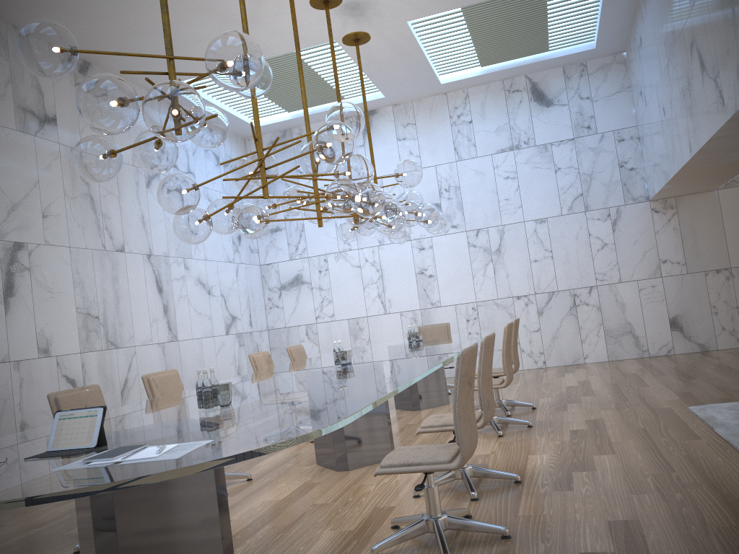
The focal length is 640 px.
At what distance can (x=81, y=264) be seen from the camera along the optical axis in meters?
7.67

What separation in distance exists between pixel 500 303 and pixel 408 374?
737cm

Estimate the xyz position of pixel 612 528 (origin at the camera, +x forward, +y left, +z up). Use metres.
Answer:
(3.21, -1.22, -1.26)

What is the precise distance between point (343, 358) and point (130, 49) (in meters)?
5.29

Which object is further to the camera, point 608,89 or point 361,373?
point 608,89

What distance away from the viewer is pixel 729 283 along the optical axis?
32.9 ft

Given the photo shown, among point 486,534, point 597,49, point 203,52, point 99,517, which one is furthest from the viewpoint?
point 597,49

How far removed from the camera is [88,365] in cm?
754

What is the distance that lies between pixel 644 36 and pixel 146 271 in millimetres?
7552

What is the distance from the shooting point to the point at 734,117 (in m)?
5.51

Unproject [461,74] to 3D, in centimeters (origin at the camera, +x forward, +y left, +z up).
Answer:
(1080, -155, 342)

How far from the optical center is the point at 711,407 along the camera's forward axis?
5694 mm

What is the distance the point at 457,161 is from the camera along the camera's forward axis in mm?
11291

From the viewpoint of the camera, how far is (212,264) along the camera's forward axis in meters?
10.6

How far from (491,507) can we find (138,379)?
5910 millimetres

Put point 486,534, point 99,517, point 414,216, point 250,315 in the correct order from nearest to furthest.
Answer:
1. point 99,517
2. point 486,534
3. point 414,216
4. point 250,315

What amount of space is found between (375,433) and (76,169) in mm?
3080

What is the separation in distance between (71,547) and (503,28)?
8.37m

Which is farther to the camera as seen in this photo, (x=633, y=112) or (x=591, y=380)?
(x=633, y=112)

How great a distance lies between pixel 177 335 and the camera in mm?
9347

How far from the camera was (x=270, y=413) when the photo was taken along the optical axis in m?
2.89

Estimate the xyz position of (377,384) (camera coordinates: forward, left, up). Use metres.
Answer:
(3.53, -0.04, -0.59)

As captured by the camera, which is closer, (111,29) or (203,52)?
(111,29)
